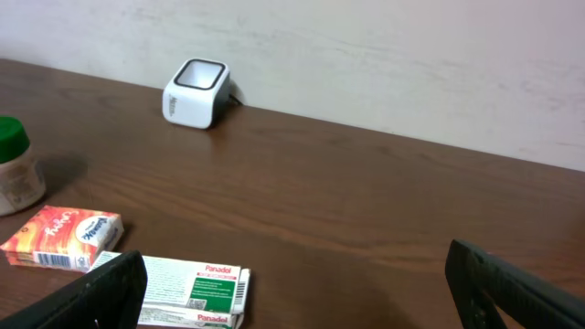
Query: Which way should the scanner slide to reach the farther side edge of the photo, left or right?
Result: right
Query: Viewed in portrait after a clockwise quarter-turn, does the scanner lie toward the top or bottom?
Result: top
